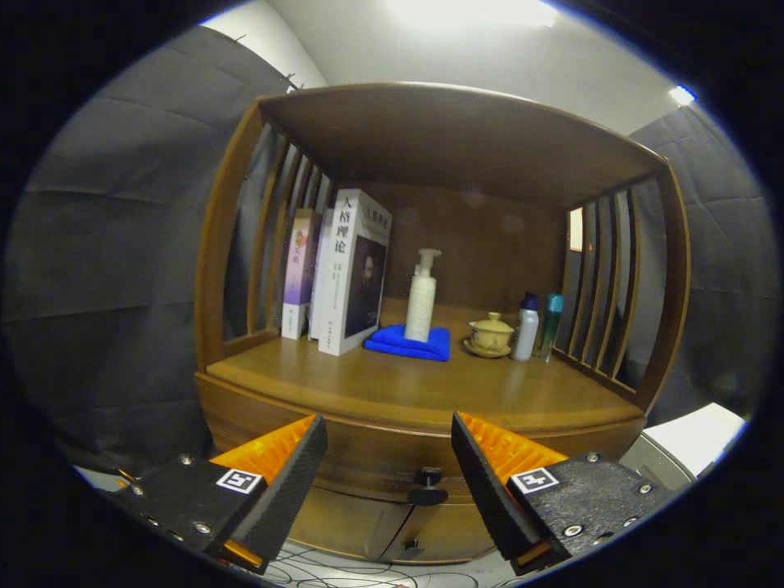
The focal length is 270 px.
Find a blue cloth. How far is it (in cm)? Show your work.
Pixel: (389, 341)
Endpoints: (370, 337), (449, 345)
Span in the image = √((449 − 370)² + (345 − 337)²) = 79 px
Actual span ≈ 13.3 cm
Depth = focal length × actual span ÷ span in the image = 270 × 13.3 ÷ 79 = 45.5 cm
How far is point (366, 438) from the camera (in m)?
0.216
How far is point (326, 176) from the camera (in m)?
0.493
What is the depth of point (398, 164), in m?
0.423
